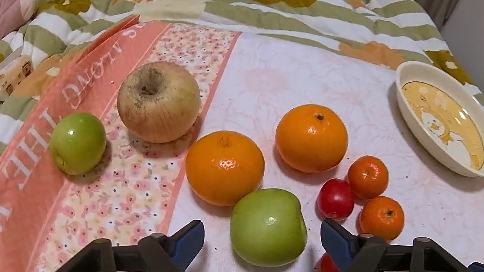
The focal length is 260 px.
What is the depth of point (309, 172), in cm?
21.1
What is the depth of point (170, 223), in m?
0.19
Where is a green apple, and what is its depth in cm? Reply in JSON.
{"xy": [267, 222], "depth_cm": 15.2}
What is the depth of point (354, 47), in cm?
68.8
